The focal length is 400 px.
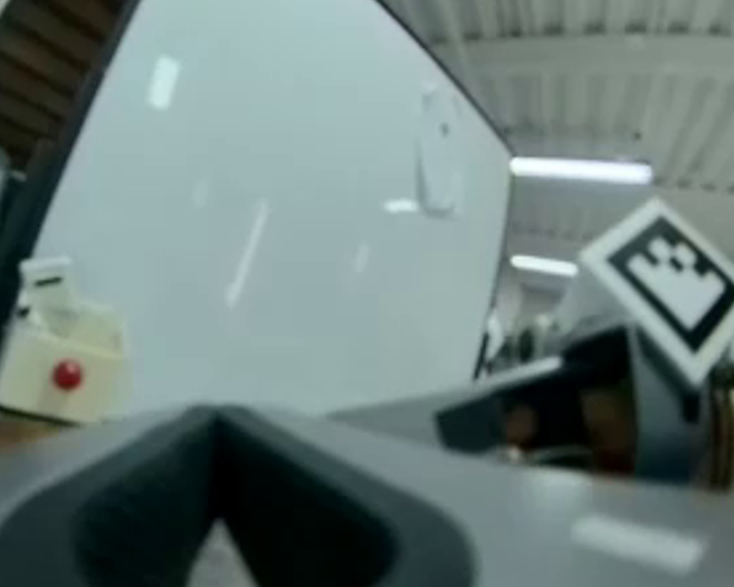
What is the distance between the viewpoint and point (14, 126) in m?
2.080

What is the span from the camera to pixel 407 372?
98.9cm

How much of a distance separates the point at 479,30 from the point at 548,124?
1181 mm

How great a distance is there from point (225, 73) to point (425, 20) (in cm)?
232.2

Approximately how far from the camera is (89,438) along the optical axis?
6.8 centimetres

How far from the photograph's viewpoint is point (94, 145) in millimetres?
379

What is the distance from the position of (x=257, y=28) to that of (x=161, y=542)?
0.668 m

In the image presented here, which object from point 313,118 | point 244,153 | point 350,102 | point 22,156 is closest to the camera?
point 244,153

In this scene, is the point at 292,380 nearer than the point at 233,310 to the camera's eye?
No

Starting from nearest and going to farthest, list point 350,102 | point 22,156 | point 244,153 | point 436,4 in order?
1. point 244,153
2. point 350,102
3. point 436,4
4. point 22,156

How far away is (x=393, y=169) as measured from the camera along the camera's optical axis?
33.17 inches

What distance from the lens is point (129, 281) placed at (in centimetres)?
44.9

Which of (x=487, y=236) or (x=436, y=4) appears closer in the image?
(x=487, y=236)

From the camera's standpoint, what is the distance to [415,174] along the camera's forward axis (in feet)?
2.976

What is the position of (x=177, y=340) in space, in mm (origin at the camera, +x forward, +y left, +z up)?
(519, 254, -73)

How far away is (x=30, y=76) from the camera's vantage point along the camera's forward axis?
182.2 centimetres

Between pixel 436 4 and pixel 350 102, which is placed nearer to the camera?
pixel 350 102

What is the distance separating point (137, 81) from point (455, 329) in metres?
0.980

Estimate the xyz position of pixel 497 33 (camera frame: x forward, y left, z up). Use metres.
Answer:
(2.264, -0.912, 1.525)

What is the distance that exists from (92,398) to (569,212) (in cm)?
512.9

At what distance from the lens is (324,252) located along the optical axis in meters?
0.713

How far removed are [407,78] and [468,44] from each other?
1959mm

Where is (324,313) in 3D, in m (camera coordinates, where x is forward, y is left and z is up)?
(0.737, 0.074, -0.037)
